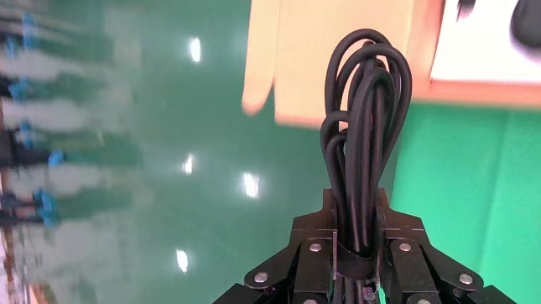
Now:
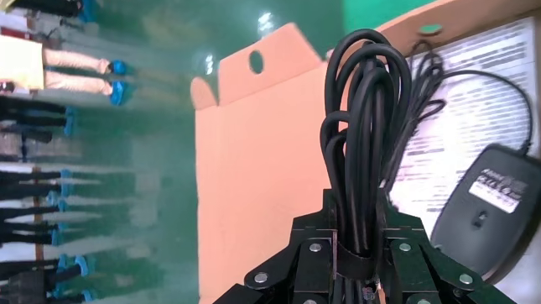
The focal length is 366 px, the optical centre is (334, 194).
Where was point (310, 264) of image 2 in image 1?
on the gripper
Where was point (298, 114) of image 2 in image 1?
out of view
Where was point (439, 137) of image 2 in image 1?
out of view
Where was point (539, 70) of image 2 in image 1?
out of view
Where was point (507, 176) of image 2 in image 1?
out of view
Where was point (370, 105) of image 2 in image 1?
moved
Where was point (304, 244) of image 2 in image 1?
on the gripper
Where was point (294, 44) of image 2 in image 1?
out of view
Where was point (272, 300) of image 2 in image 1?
on the gripper
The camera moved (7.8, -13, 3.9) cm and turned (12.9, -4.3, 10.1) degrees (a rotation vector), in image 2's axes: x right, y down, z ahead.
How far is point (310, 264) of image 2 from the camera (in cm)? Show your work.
Match in image 1: it moves with the camera, so can't triangulate
Estimated depth ≈ 11.3 cm
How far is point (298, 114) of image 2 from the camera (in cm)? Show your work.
Match in image 1: out of view, so can't triangulate
Estimated depth ≈ 38.8 cm
